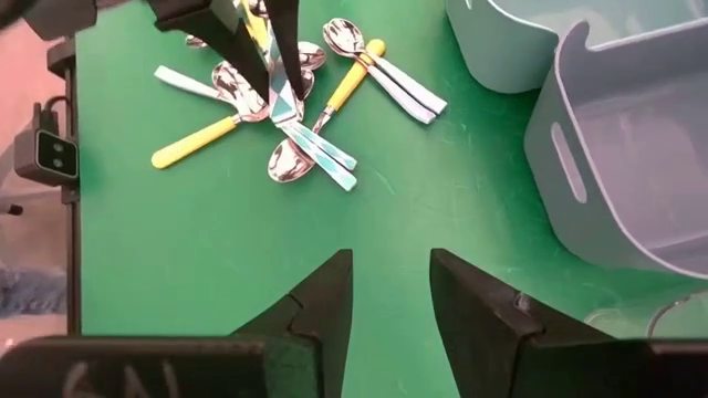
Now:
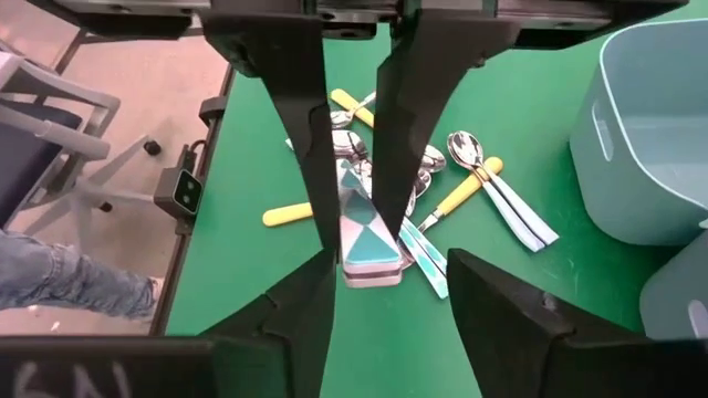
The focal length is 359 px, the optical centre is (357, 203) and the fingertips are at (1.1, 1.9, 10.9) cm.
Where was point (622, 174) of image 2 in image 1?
[483, 19]
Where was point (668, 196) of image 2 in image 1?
[525, 29]
